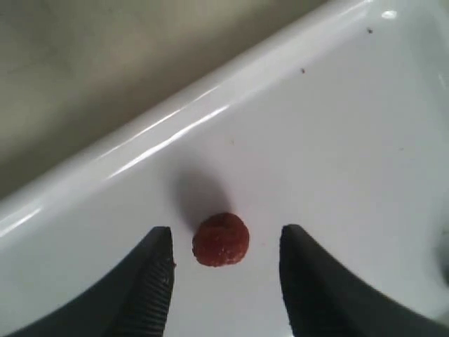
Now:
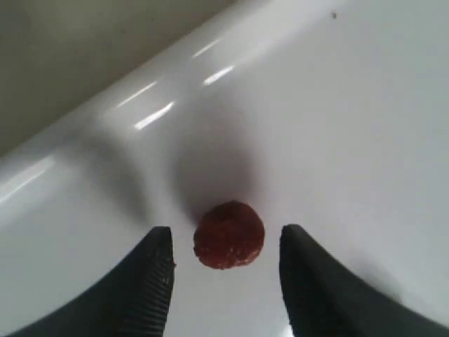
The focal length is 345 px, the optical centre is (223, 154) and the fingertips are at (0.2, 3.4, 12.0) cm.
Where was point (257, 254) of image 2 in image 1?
[243, 254]
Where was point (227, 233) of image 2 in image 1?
[219, 237]
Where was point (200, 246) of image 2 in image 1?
[197, 247]
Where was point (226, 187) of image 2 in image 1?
[219, 200]
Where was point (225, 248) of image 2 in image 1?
[218, 248]
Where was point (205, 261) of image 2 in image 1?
[202, 260]
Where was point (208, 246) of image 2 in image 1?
[204, 248]
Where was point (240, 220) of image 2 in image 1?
[230, 227]
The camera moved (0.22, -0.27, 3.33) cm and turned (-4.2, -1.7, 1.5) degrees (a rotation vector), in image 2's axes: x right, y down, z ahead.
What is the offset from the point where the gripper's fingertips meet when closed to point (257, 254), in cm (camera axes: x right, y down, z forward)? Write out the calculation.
In image 1: (243, 254)
Lens distortion: small
With the camera's turn undone = (243, 254) rotated by (4.2, 1.7, -1.5) degrees = (255, 227)
Shift in y = 227 - 254 = -27 px
Pixels from centre = 227 - 154 = 73 px
Depth = (focal length * move down - pixels from centre * move ahead) / shift = (345 * (-0.27) - 73 * 3.33) / (-27) = (-93.15 - 243.09) / (-27) = -336.24 / (-27) = 12.5 cm
Right of the camera = (x - centre x) * depth / focal length = (257 - 223) * 12.5 / 345 = 1.2 cm
Down from the camera = (y - centre y) * depth / focal length = (254 - 154) * 12.5 / 345 = 3.6 cm
Offset = (right, down, depth) - fingertips = (1.2, 3.6, 12.5) - (0.2, 3.4, 12.0) = (1.0, 0.2, 0.5) cm
Would the fingertips close on that exact spot? yes
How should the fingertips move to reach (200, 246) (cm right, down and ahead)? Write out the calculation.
In image 1: (197, 247)
Lens distortion: small
With the camera's turn undone = (197, 247) rotated by (4.2, 1.7, -1.5) degrees = (210, 221)
Shift in y = 221 - 246 = -25 px
Pixels from centre = 221 - 154 = 67 px
Depth = (focal length * move down - pixels from centre * move ahead) / shift = (345 * (-0.27) - 67 * 3.33) / (-25) = (-93.15 - 223.11) / (-25) = -316.26 / (-25) = 12.7 cm
Right of the camera = (x - centre x) * depth / focal length = (200 - 223) * 12.7 / 345 = -0.8 cm
Down from the camera = (y - centre y) * depth / focal length = (246 - 154) * 12.7 / 345 = 3.4 cm
Offset = (right, down, depth) - fingertips = (-0.8, 3.4, 12.7) - (0.2, 3.4, 12.0) = (-1.0, 0.0, 0.7) cm
Would the fingertips close on that exact spot? maybe
